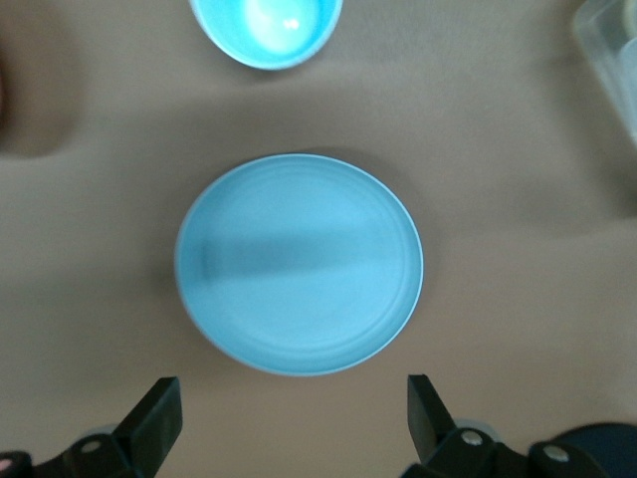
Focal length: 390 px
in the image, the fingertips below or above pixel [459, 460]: Above
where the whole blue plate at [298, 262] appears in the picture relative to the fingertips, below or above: Above
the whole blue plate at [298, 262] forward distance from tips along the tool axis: 0.171 m
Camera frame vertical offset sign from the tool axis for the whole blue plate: Up
